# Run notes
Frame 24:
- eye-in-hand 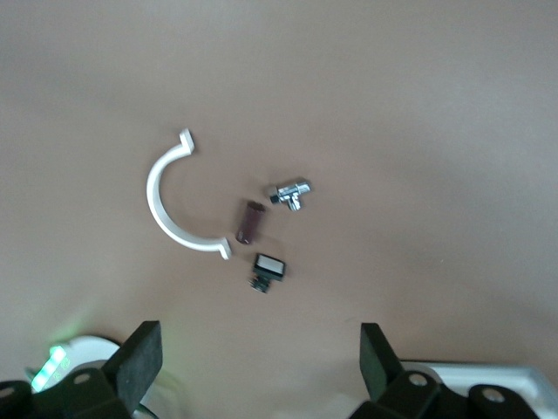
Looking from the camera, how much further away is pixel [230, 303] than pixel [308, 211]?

7.8 centimeters

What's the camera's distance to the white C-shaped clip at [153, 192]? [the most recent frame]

49.7 centimeters

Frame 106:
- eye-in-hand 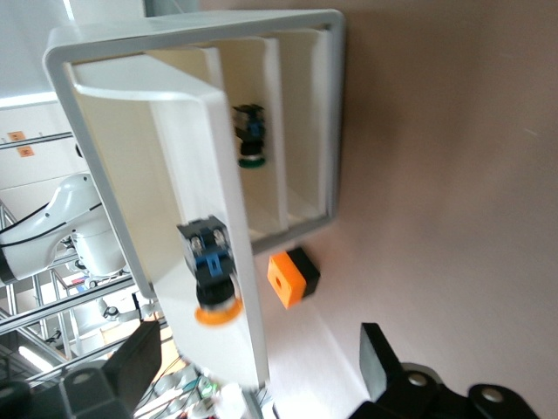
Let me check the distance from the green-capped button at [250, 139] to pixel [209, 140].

24.9 centimeters

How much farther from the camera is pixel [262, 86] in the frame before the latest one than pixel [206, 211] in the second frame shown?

15.1 centimeters

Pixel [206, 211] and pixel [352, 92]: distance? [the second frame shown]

23.1 centimeters

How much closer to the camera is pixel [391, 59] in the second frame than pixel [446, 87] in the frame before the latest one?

9.6 centimeters

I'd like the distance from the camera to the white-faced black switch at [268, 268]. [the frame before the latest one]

52.6 centimeters

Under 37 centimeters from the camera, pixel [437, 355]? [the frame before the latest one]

no

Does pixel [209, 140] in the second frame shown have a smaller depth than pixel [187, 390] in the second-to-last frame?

yes

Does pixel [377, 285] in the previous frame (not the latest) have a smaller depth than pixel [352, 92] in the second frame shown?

no

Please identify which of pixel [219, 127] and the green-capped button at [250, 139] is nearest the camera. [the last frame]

pixel [219, 127]

